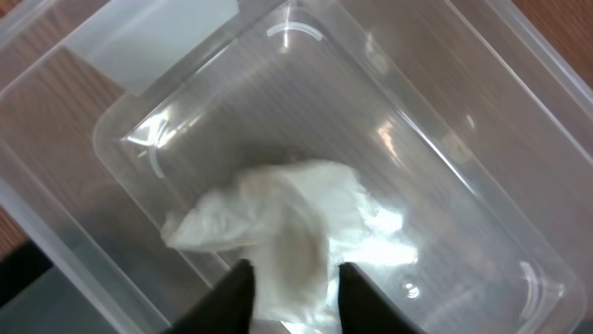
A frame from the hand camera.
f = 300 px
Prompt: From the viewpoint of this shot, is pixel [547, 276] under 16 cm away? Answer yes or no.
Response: No.

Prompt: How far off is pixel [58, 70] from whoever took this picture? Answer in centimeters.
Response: Its depth is about 20.2 cm.

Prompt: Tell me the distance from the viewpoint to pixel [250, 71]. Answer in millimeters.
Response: About 211 mm from the camera.

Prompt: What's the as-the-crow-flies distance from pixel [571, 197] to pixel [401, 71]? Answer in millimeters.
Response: Close to 163 mm.

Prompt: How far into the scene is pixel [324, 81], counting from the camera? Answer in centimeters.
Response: Looks like 21.5 cm.

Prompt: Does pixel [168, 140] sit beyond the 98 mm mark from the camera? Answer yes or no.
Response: Yes.

